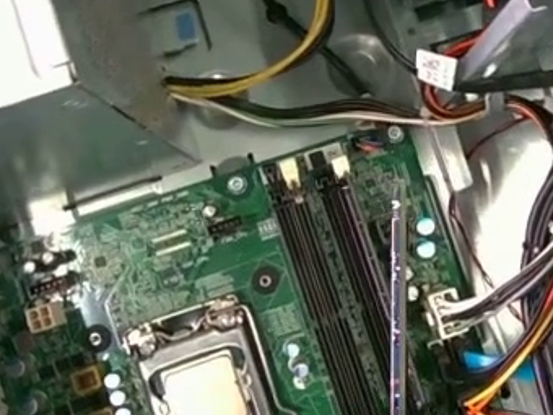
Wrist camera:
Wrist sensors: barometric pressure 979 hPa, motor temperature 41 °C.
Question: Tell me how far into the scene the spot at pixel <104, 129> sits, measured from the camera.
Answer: about 191 mm

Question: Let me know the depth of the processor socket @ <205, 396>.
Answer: about 276 mm

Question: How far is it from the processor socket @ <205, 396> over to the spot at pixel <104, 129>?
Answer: about 133 mm

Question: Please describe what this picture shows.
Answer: The picture shows a green motherboard in a metal case, with a processor in its socket, dark memory slots, a thin upright module above the board, and bundles of coloured cables.

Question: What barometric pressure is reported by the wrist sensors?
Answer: 979 hPa

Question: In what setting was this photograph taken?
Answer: The photograph was taken inside an open computer case.

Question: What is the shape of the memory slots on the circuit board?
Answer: The memory slots are long, narrow and straight.

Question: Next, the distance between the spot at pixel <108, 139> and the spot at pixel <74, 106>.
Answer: about 41 mm

